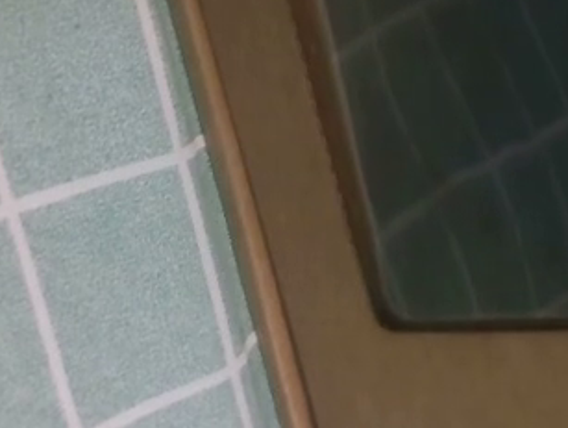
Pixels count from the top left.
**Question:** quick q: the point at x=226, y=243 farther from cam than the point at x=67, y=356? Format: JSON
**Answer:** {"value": true}

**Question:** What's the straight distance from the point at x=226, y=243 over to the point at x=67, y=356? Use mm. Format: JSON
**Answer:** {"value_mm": 54}

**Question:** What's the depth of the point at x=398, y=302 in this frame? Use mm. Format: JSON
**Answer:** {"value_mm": 246}

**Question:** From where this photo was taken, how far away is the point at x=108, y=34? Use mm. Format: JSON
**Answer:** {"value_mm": 239}

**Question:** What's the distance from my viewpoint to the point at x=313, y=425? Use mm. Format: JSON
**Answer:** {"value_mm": 265}

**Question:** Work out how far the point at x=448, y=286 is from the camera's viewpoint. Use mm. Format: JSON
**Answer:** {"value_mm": 238}

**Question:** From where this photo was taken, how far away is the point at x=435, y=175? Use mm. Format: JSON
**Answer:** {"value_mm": 234}

